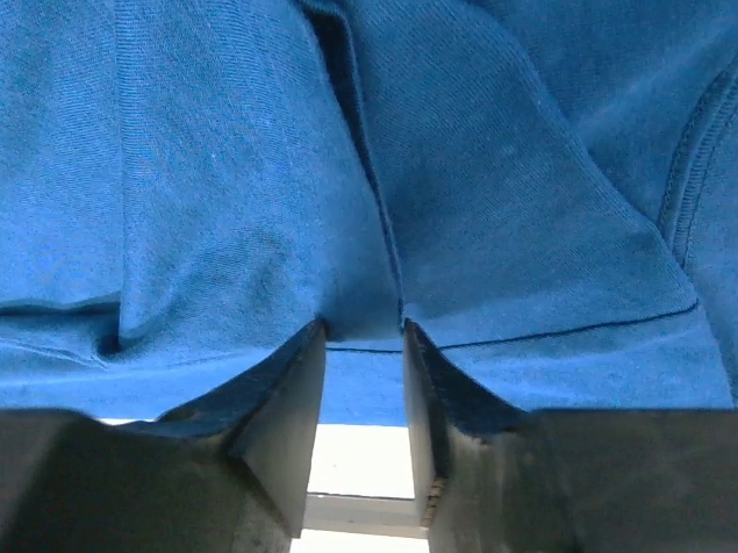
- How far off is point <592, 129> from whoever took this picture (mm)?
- Approximately 97 mm.
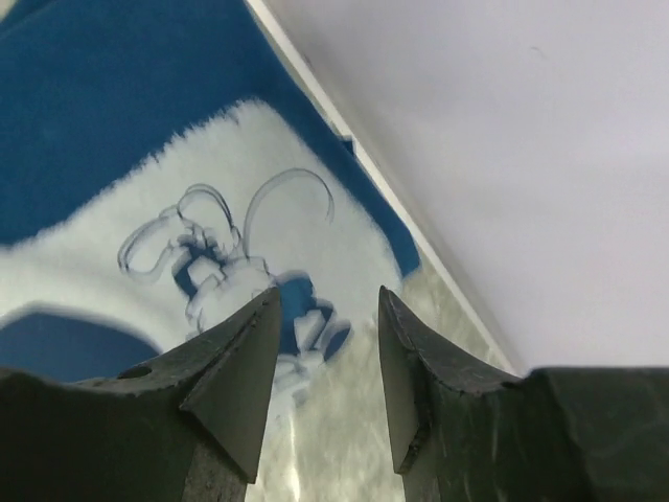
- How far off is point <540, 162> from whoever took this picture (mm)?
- Approximately 184 mm.
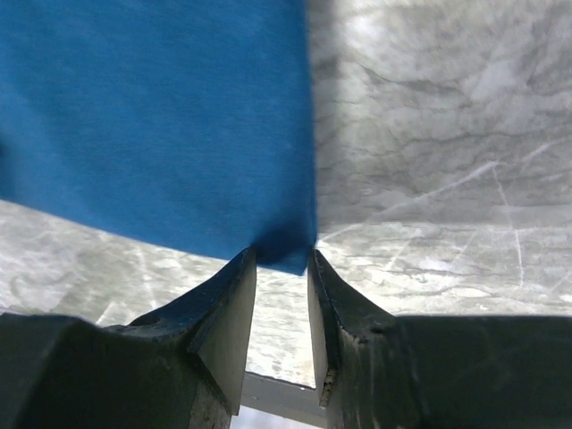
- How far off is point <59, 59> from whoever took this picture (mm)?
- Approximately 134 mm.
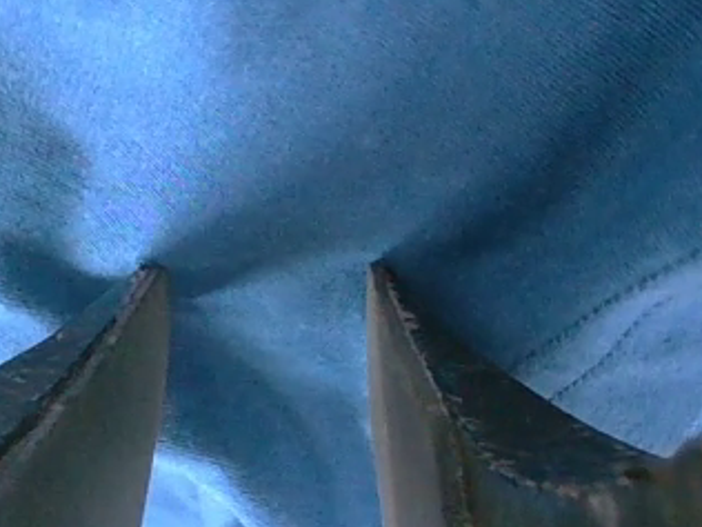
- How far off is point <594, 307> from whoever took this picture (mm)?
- Approximately 125 mm.
